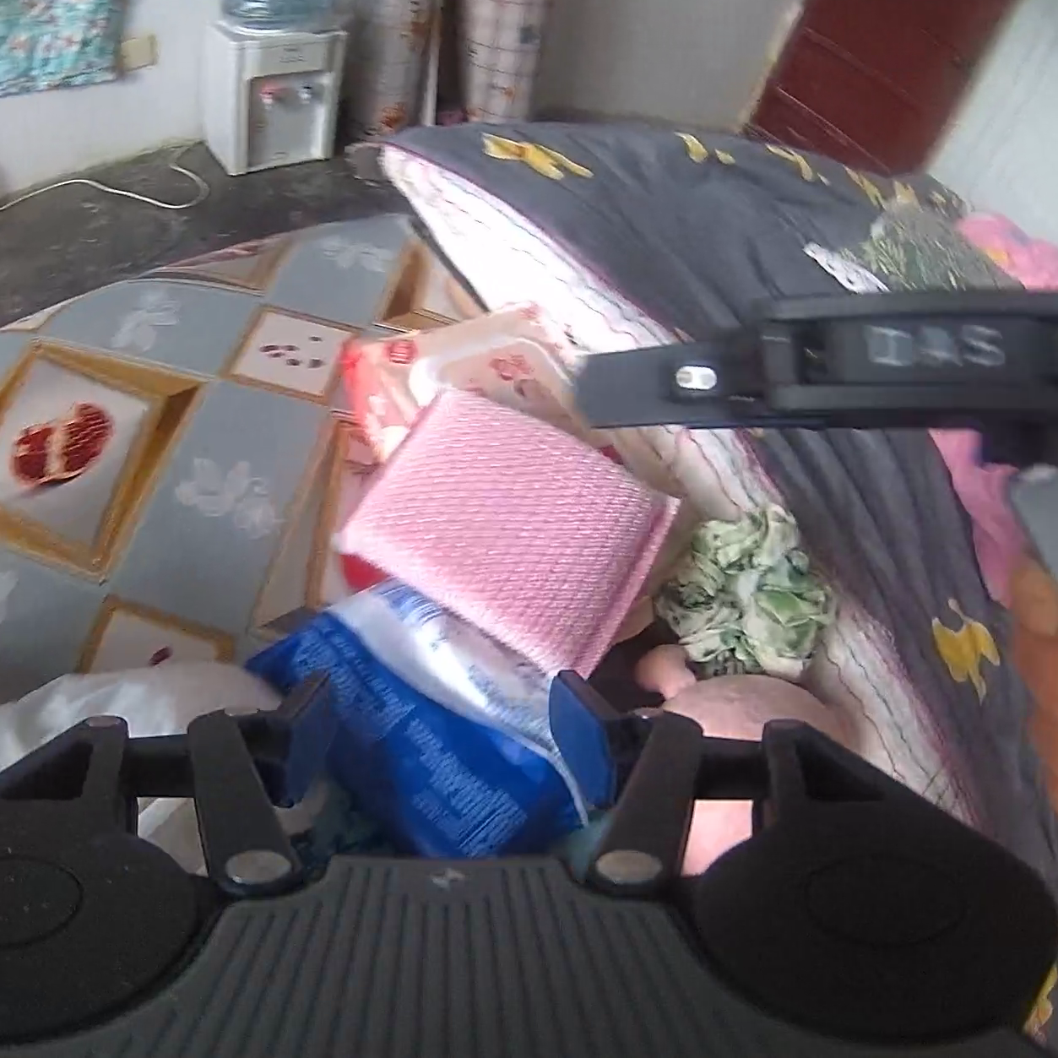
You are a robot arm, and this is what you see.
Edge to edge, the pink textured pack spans 4.2 inches.
